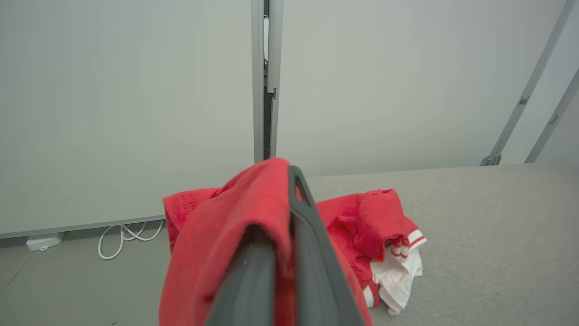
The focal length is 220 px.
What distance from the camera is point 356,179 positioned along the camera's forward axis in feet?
1.673

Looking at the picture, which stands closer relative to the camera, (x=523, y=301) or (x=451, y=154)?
(x=523, y=301)

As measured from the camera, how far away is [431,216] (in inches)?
15.22

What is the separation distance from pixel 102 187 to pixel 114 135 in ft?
0.604

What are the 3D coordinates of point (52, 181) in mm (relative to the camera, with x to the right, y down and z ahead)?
(-670, 60, 593)

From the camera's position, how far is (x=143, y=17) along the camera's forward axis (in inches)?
18.57

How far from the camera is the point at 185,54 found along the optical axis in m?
0.530

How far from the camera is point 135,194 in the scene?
2.237 feet

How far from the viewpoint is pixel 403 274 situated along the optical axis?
8.99 inches

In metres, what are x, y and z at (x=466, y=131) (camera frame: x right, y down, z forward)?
(0.752, -0.124, 0.905)

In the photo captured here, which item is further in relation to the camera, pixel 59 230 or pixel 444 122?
pixel 444 122

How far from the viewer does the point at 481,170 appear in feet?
1.857

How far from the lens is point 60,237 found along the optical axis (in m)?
0.711

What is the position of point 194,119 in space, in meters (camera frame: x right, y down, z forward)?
(-0.261, -0.115, 0.615)

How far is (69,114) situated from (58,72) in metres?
0.101

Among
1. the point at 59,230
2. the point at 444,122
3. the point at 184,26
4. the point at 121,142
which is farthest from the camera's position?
the point at 444,122

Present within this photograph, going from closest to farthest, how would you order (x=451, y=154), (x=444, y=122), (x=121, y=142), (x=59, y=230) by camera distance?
(x=121, y=142), (x=59, y=230), (x=444, y=122), (x=451, y=154)

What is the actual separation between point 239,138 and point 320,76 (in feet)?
0.992

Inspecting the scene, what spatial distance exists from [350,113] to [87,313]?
0.933 meters

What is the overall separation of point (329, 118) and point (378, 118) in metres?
0.188

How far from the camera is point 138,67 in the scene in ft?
1.696

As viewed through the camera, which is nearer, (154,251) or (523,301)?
(523,301)

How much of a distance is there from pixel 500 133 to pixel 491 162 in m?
0.161
